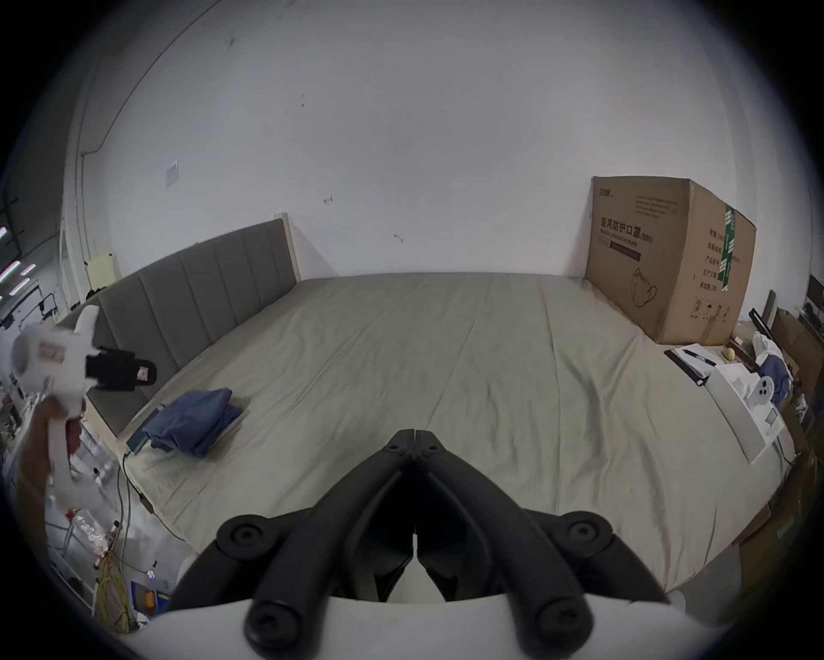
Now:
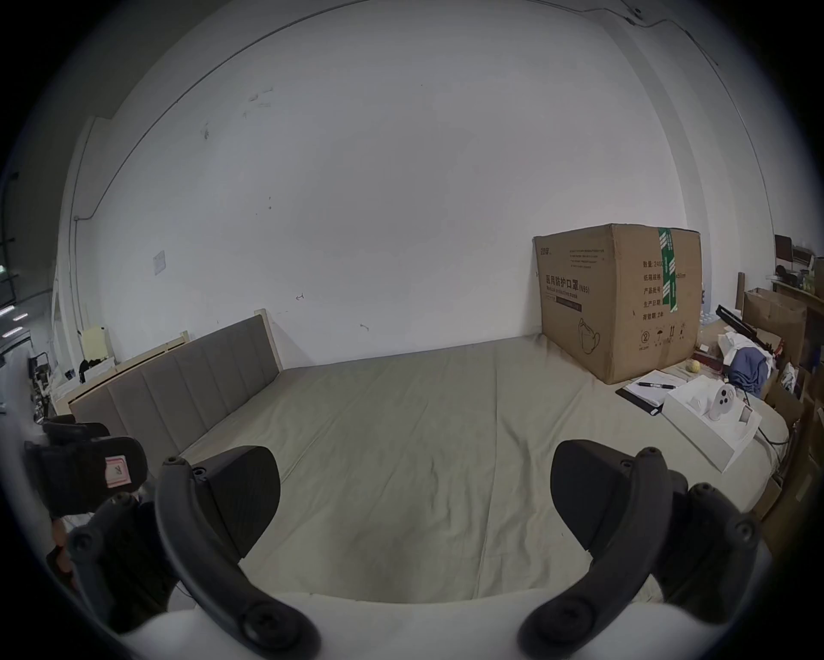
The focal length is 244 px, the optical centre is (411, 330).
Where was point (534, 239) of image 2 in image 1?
[594, 178]
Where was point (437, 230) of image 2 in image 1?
[494, 145]
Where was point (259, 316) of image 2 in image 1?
[279, 219]
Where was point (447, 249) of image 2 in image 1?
[502, 167]
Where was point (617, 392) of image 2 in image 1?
[665, 353]
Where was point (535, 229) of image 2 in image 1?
[594, 171]
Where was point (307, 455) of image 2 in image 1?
[330, 370]
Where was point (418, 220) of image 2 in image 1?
[473, 131]
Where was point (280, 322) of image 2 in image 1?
[302, 228]
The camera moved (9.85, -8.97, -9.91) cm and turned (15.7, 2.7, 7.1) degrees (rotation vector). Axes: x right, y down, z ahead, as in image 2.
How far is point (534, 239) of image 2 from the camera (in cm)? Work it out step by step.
Same point in image 1: (594, 178)
Lens distortion: too large to triangulate
Depth: about 106.7 cm
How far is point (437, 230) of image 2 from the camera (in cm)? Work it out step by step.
Same point in image 1: (494, 145)
Lens distortion: too large to triangulate
Depth: about 110.6 cm
